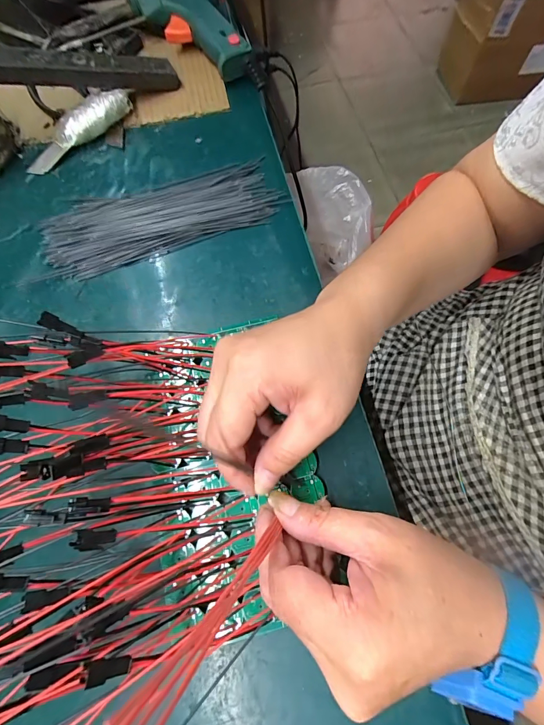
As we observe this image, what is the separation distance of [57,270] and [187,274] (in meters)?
0.12

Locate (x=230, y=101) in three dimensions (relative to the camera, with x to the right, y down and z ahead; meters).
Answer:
(-0.044, -0.278, 0.381)

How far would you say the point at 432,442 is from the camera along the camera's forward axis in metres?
0.32

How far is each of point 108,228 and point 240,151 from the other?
14.9 centimetres

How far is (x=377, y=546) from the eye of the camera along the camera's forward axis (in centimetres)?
16.1

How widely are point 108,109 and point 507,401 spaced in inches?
18.18

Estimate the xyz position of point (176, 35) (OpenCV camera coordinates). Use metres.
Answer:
(-0.105, -0.361, 0.399)

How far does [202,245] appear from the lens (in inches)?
12.46

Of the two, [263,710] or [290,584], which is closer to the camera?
[290,584]

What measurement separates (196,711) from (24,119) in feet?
1.73

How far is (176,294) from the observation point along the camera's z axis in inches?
11.79

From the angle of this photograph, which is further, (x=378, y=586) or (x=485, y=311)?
(x=485, y=311)

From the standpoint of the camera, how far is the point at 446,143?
1340mm

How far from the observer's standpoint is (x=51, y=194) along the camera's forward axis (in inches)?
13.84

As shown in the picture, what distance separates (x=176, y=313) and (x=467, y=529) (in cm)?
30.3

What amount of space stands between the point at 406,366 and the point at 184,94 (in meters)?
0.38

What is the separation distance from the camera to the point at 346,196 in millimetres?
654

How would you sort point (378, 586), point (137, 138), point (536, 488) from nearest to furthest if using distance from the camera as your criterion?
point (378, 586)
point (536, 488)
point (137, 138)

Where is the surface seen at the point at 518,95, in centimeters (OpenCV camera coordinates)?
(104.5, -113.0, 145.5)

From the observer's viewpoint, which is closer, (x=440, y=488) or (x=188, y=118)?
(x=440, y=488)

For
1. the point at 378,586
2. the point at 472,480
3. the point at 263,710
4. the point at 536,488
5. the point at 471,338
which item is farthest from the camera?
the point at 471,338

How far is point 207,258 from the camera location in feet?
1.02

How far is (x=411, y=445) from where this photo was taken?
320 mm
